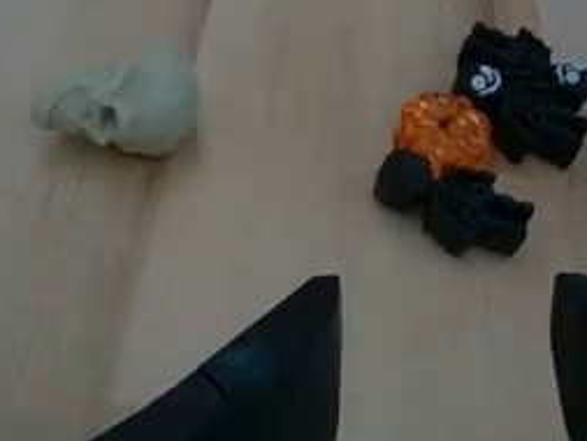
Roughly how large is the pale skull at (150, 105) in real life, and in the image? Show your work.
Real size ≈ 2.9 cm
Opposite edges: (65, 134), (197, 89)
Apparent size = √((197 − 65)² + (134 − 89)²) = 139 px
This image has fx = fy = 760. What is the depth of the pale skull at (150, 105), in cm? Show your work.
Depth = focal length × real size ÷ apparent size = 760 × 2.9 ÷ 139 = 15.9 cm
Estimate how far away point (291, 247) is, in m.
0.16
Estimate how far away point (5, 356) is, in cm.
13.7
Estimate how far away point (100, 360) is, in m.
0.14
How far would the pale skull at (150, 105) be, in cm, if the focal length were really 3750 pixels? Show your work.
Depth = focal length × real size ÷ apparent size = 3750 × 2.9 ÷ 139 = 78.2 cm
